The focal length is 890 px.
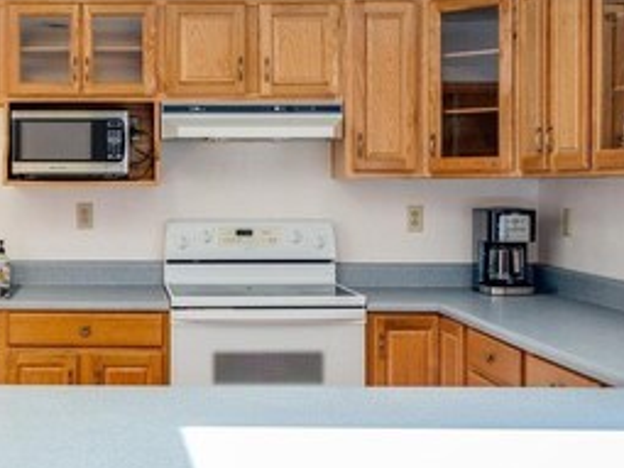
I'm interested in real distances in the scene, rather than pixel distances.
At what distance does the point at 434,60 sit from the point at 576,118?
0.82 m

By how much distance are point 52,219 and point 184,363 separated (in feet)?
3.20

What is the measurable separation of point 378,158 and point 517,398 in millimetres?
1994

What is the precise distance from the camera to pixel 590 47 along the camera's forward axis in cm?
307

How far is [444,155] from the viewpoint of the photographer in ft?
12.6

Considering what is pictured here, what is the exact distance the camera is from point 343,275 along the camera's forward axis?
4210 mm

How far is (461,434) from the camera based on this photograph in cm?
166

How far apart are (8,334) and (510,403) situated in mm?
2161

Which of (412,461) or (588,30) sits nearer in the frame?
(412,461)

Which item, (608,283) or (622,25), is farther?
(608,283)

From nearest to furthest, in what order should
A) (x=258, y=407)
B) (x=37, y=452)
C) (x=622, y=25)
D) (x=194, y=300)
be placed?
1. (x=37, y=452)
2. (x=258, y=407)
3. (x=622, y=25)
4. (x=194, y=300)

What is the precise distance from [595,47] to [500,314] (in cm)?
101

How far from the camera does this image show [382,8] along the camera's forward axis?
379cm

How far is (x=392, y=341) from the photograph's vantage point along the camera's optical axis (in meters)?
3.74

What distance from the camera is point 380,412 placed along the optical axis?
5.85 feet

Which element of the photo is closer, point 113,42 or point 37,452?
point 37,452

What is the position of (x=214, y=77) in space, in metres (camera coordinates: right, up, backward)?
(-0.41, 0.66, -3.69)

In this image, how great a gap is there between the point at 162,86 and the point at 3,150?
2.44ft

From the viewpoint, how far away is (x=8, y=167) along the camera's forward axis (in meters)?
3.54

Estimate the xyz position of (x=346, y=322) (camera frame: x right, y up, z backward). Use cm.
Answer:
(12, -35, -365)

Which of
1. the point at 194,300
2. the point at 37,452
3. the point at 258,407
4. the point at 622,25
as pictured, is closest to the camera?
the point at 37,452

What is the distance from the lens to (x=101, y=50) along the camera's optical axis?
142 inches

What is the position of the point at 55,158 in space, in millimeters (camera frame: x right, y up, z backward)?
(-1063, 313, -3560)
